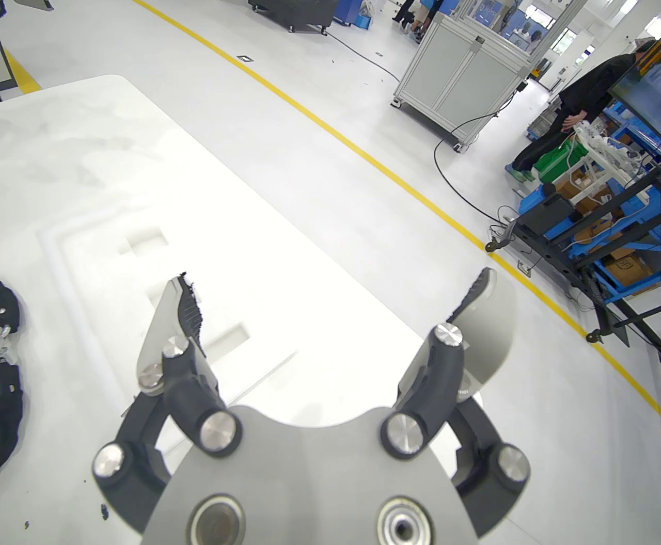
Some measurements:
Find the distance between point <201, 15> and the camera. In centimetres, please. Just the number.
231.9
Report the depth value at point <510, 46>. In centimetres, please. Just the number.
181.1
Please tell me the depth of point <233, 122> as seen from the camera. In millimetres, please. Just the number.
1563
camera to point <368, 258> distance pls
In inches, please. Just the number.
52.4
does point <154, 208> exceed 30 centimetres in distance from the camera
Yes
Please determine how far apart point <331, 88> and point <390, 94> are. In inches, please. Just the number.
35.5
